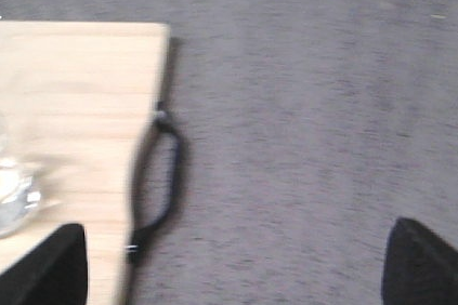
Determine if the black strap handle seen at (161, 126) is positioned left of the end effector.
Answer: Yes
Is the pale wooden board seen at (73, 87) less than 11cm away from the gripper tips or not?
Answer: No
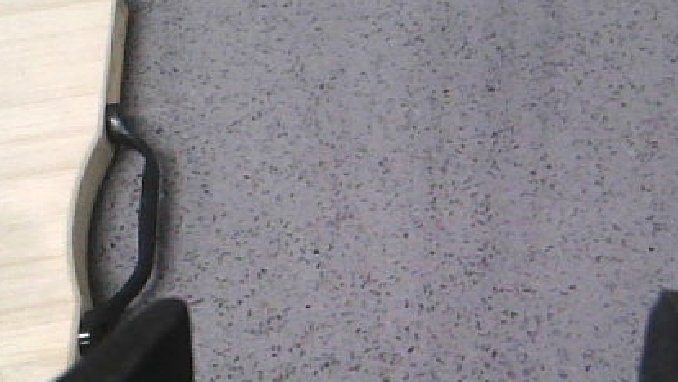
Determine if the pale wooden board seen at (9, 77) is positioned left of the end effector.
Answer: Yes
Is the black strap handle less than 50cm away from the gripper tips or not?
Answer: Yes
